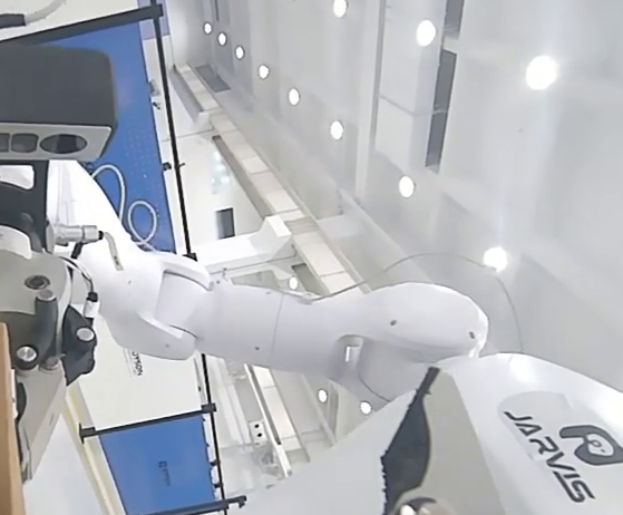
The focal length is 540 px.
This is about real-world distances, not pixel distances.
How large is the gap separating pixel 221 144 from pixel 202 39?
160.9 centimetres

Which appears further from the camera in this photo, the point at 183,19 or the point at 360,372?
the point at 183,19

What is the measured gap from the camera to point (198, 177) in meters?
7.010

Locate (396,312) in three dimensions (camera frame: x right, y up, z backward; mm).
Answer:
(82, -56, -574)

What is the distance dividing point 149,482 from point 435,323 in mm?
3995

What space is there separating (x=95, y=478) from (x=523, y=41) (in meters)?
4.714

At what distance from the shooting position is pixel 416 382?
0.560 m

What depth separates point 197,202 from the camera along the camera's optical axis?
22.799 ft

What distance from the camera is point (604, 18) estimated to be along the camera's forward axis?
169.79 inches

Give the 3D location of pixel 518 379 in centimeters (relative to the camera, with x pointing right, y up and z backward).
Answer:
(14.6, -8.9, -42.9)

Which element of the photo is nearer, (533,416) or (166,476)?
(533,416)

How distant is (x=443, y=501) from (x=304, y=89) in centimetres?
728.8

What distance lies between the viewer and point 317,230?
680.2 centimetres

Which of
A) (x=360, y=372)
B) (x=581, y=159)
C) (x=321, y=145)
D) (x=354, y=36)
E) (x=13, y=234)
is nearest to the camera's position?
(x=13, y=234)

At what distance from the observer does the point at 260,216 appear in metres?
7.113

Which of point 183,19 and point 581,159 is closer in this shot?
point 581,159

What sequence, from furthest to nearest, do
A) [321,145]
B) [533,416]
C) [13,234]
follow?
[321,145]
[533,416]
[13,234]

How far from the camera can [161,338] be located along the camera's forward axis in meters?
0.498

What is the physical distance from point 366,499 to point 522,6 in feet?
16.533

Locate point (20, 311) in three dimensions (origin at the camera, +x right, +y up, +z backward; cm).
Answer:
(-12.2, -2.1, -20.7)

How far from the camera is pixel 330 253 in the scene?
6552 mm

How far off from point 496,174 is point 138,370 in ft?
11.269

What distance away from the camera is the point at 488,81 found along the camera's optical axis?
511.8 centimetres
